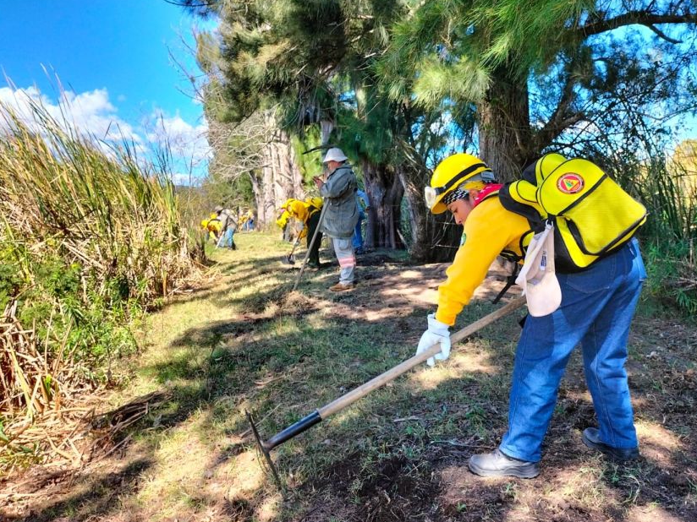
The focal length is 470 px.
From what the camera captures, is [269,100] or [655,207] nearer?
[655,207]

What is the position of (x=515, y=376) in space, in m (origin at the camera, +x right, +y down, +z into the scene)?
(0.73, 0.51, 2.06)

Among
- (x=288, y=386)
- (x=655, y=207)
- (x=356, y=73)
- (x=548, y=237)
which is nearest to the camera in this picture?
(x=548, y=237)

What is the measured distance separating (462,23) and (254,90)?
4020mm

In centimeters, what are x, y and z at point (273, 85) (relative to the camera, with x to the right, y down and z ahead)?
(-105, -245, 663)

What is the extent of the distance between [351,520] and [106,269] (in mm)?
3983

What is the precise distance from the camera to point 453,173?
211 cm

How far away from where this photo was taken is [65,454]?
2670 millimetres

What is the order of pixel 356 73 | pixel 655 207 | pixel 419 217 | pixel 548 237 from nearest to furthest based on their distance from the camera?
1. pixel 548 237
2. pixel 655 207
3. pixel 356 73
4. pixel 419 217

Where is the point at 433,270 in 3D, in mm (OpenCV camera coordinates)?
(1145, 134, 6365)

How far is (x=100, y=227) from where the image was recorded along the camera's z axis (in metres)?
4.98

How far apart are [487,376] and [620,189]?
65.8 inches

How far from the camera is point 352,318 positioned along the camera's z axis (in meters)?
4.79

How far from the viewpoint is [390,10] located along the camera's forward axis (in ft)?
16.2

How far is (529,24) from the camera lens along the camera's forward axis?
2565 mm

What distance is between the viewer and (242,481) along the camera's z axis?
233 cm

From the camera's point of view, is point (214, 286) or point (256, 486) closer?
point (256, 486)

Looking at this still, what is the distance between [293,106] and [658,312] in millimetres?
8688

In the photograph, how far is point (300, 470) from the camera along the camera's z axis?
2319 mm

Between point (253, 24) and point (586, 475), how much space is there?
6.38 meters

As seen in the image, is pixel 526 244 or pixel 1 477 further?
pixel 1 477

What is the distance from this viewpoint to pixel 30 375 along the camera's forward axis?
3055 mm

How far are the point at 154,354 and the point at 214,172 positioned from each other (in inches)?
640
